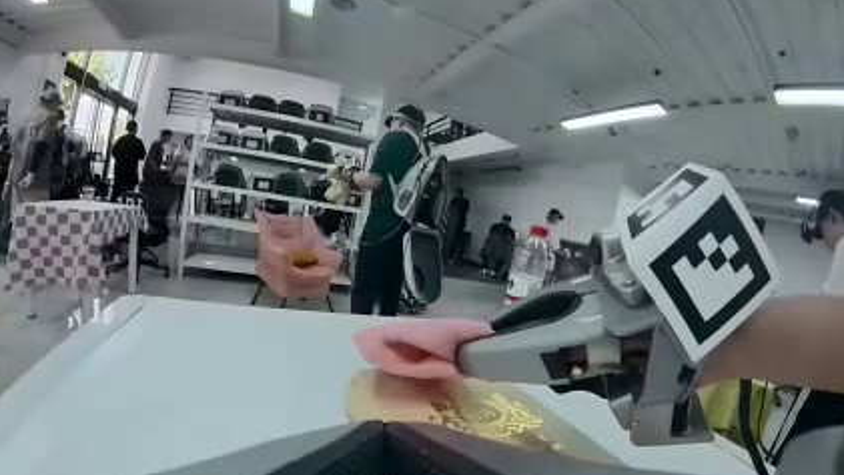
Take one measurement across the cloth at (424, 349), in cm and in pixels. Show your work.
Real size ≈ 4.1 cm
Opposite edges: (424, 321), (424, 377)
Apparent size = 377 - 321 = 56 px
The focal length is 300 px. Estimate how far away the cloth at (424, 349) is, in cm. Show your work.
Distance from the camera = focal length · real size / apparent size = 300 · 4.1 / 56 = 22.0 cm
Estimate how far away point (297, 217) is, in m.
2.96
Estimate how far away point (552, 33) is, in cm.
208.0
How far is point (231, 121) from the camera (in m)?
3.18
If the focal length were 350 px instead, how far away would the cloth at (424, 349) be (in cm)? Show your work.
Distance from the camera = focal length · real size / apparent size = 350 · 4.1 / 56 = 25.6 cm
